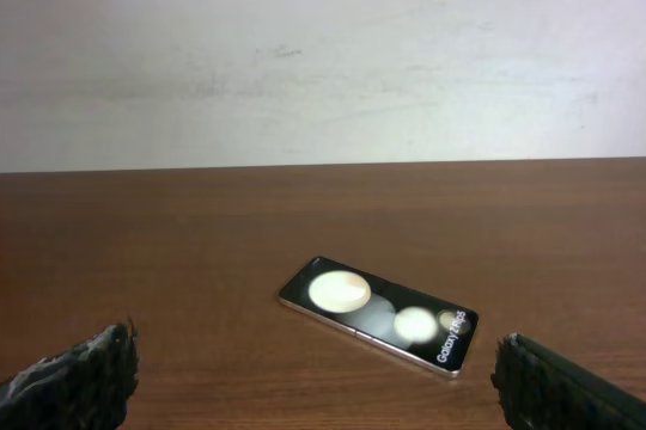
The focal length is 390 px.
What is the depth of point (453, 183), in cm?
55.6
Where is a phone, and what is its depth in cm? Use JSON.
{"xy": [416, 326], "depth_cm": 31.8}
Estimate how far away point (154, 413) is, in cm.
26.5
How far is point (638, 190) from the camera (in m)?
0.522
